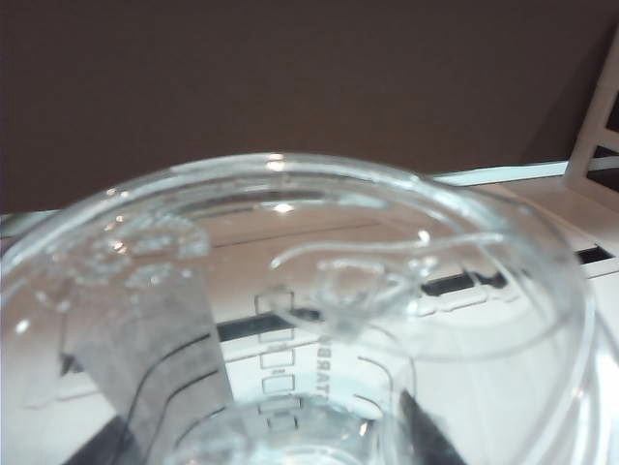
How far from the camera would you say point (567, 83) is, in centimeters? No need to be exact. I'd say 39 cm.
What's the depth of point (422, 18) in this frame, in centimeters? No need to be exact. 31 cm.
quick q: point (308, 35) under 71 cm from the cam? yes
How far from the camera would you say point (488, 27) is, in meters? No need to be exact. 0.33 m, roughly.
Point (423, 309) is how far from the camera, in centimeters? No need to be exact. It's roughly 26 cm from the lens.
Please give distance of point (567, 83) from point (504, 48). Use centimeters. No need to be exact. It's about 9 cm.
